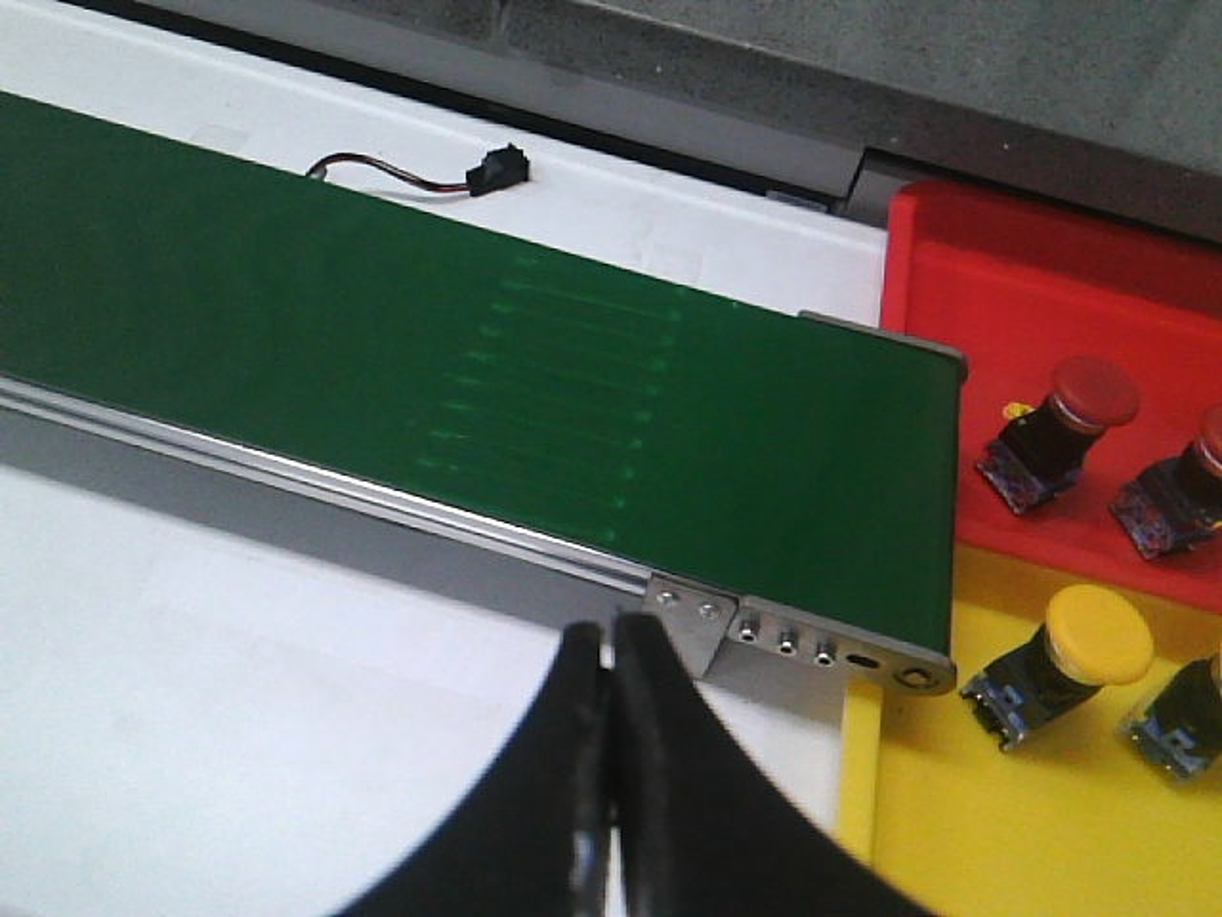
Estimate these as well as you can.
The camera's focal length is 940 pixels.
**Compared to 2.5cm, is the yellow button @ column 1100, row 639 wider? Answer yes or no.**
Yes.

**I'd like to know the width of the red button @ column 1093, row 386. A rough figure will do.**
4cm.

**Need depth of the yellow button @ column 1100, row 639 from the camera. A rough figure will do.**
34cm.

